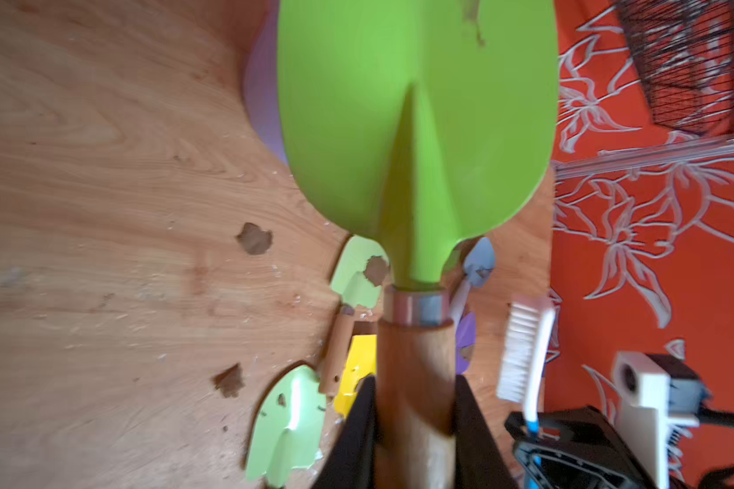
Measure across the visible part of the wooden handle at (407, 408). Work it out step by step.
True size ≈ 1.9 cm
Edges: (376, 408), (452, 409)
Size in the image = √((452 - 376)² + (409 - 408)²) = 76 px
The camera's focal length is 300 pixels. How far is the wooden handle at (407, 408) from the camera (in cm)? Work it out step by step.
Distance = focal length × true size / size in the image = 300 × 1.9 / 76 = 7.5 cm
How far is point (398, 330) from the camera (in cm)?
7.2
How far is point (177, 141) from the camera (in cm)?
26.1
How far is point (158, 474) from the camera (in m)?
0.242
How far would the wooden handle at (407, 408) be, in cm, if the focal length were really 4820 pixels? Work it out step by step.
Distance = focal length × true size / size in the image = 4820 × 1.9 / 76 = 120.5 cm
